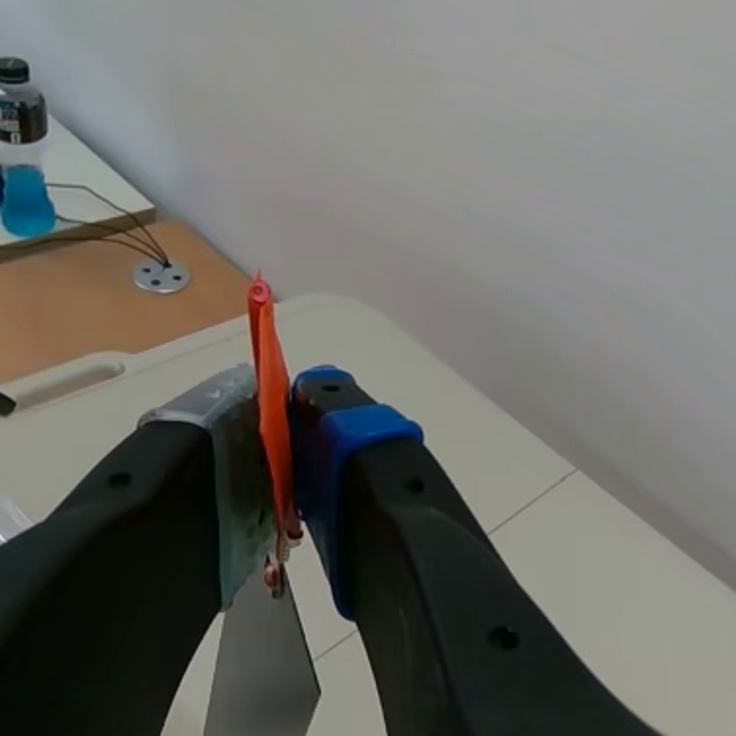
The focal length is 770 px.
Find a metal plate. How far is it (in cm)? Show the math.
Pixel: (159, 278)
Edge pixels: (134, 276), (188, 276)
Size in pixels = 188 − 134 = 54 px
Actual size ≈ 7.1 cm
Depth = focal length × actual size ÷ size in pixels = 770 × 7.1 ÷ 54 = 101.2 cm
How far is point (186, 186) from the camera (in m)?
1.083
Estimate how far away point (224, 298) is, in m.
1.014
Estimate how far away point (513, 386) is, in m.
0.779
